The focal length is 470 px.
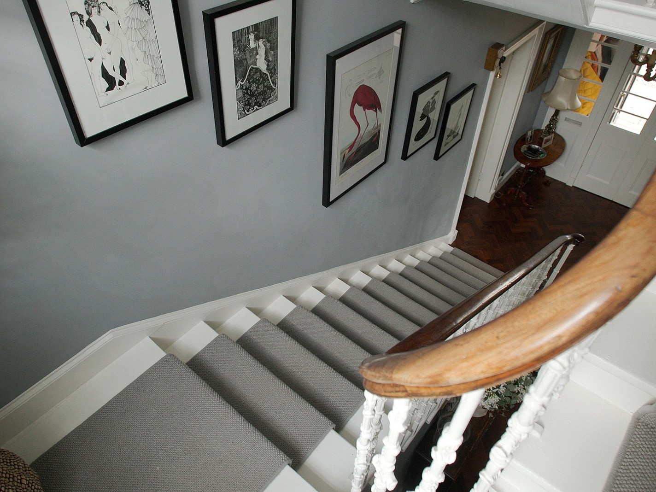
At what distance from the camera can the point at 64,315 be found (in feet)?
6.06

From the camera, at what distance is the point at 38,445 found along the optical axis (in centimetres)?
188

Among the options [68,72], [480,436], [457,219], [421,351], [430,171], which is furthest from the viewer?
[457,219]

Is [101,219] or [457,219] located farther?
[457,219]

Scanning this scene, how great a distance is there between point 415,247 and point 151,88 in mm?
3579

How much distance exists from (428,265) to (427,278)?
0.49m

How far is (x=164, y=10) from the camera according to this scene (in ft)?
5.04

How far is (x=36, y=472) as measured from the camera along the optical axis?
1763 mm

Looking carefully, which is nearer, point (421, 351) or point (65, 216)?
point (421, 351)

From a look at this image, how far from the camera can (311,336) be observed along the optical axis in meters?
2.62

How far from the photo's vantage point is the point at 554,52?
578cm

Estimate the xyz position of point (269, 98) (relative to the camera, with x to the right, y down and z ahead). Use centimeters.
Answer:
(-26, -67, 211)

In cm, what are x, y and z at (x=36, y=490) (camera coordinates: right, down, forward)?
(-87, 73, 141)

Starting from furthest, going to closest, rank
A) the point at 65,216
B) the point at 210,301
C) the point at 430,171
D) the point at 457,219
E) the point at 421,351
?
the point at 457,219
the point at 430,171
the point at 210,301
the point at 65,216
the point at 421,351

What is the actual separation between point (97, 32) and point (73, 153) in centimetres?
39

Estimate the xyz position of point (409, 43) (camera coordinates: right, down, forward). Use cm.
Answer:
(52, -127, 293)

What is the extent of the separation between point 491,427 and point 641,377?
8.69 feet

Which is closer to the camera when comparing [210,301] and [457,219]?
[210,301]

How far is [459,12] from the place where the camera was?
3235 mm

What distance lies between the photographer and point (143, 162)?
1.77 metres

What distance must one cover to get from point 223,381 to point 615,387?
163 cm

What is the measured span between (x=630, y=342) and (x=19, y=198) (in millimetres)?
1807

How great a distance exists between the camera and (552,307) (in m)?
0.52
